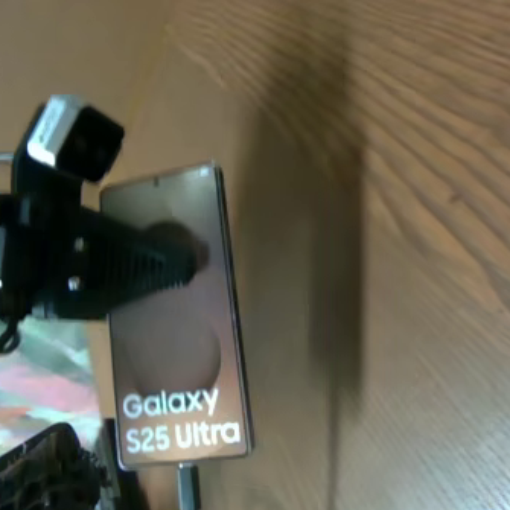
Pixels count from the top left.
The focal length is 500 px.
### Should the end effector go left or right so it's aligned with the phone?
Left

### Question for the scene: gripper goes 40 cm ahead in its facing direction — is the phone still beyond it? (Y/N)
N

